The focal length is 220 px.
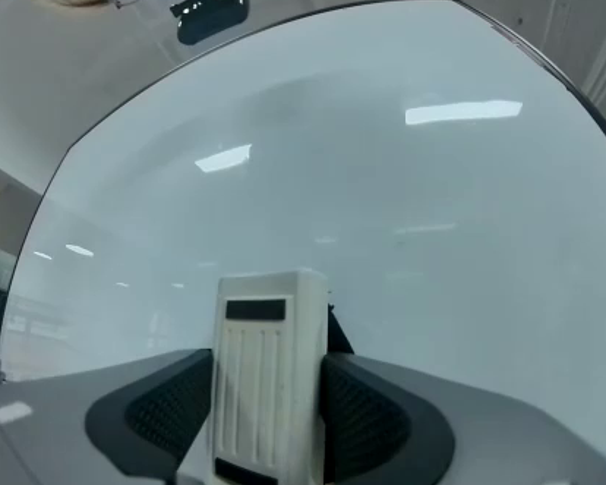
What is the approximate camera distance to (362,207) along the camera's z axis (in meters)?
0.176

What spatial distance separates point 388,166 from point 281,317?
0.157m

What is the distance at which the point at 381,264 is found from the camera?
0.517ft

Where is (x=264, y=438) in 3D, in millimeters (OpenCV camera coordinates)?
(-13, 85, 76)

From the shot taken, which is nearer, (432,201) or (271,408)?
(271,408)

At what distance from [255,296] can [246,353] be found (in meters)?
0.025

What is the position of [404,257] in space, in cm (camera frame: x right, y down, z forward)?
(7.3, 1.0, 15.5)

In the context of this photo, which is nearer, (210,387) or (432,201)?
(210,387)

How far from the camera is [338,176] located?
0.629ft

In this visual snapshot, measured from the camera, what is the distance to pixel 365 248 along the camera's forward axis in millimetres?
164

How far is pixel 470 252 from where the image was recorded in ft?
0.471

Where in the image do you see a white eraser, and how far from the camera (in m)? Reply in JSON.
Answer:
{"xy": [270, 386], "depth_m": 0.081}

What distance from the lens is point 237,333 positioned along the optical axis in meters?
0.091

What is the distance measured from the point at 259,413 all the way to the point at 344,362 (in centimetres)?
4.2

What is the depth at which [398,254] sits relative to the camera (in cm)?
15.7

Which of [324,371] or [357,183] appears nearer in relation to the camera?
[324,371]

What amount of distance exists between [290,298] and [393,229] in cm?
10.9

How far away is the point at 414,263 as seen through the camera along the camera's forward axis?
6.00 inches
